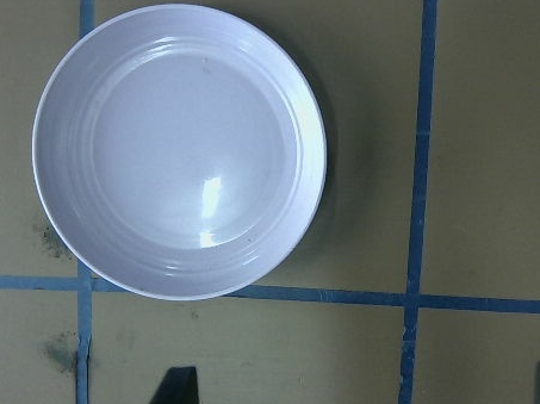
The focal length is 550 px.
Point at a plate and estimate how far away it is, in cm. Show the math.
Pixel: (179, 144)
Opposite edges: (178, 5), (178, 298)
Apparent size = 298 − 5 = 293 px
Physical size ≈ 20.0 cm
Depth = focal length × physical size ÷ apparent size = 550 × 20.0 ÷ 293 = 37.5 cm
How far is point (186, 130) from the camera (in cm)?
39.6
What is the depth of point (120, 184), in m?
0.40
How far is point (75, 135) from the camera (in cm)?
39.0
